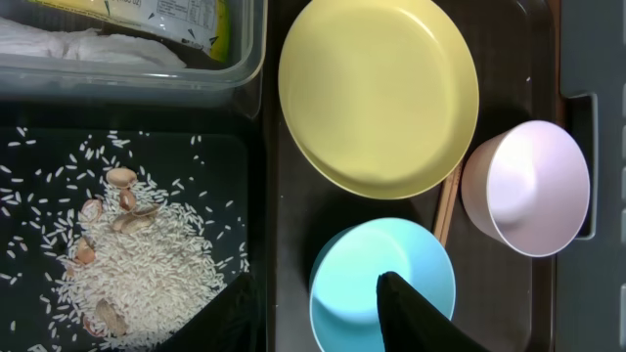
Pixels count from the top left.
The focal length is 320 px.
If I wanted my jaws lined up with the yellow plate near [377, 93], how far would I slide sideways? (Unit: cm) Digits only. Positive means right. +5.5
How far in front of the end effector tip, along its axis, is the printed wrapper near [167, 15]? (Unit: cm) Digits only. 18.0
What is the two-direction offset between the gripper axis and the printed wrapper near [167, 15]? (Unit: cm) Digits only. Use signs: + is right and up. [-10.4, +7.7]
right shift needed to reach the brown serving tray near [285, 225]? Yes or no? no
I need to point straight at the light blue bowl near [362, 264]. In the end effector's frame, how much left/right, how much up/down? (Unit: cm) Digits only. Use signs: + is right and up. [+4.2, -11.9]
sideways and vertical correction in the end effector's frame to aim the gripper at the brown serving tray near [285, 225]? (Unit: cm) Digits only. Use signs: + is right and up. [-2.4, -7.9]
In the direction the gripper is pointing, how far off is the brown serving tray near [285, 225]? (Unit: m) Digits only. 0.147
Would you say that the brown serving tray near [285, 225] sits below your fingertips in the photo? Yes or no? no
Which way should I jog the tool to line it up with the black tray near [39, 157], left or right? left
